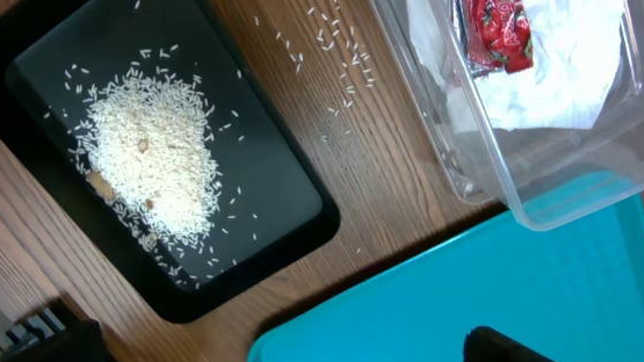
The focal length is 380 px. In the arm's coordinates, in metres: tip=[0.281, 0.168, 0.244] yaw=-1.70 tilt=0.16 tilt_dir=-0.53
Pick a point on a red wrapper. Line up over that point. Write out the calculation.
Red wrapper: pixel (498, 27)
Where the gripper would land: (269, 158)
Gap right in the picture ≈ 0.166 m
Gap up in the picture ≈ 0.104 m
Picture right, in the arm's axes = (cos(yaw), sin(yaw)) = (cos(-1.70), sin(-1.70)) = (-0.129, -0.992)
Picture up, in the arm's axes = (-sin(yaw), cos(yaw)) = (0.992, -0.129)
Move = gap right × picture right + gap up × picture up = 0.166 × (-0.129, -0.992) + 0.104 × (0.992, -0.129) = (0.082, -0.178) m
New position = tip + move = (0.281, 0.168) + (0.082, -0.178) = (0.363, -0.010) m
Length of the move = √(0.082² + (-0.178)²) = 0.196 m
Lined up before moving (within 0.02 m)? 0.196 ≥ 0.02, so no
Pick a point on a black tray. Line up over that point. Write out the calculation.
Black tray: pixel (57, 33)
Where the gripper would land: (269, 158)
Gap right in the picture ≈ -0.166 m
Gap up in the picture ≈ 0.100 m
Picture right, in the arm's axes = (cos(yaw), sin(yaw)) = (cos(-1.70), sin(-1.70)) = (-0.129, -0.992)
Picture up, in the arm's axes = (-sin(yaw), cos(yaw)) = (0.992, -0.129)
Move = gap right × picture right + gap up × picture up = -0.166 × (-0.129, -0.992) + 0.100 × (0.992, -0.129) = (0.121, 0.152) m
New position = tip + move = (0.281, 0.168) + (0.121, 0.152) = (0.402, 0.320) m
Length of the move = √(0.121² + 0.152²) = 0.194 m
Lined up before moving (within 0.02 m)? 0.194 ≥ 0.02, so no
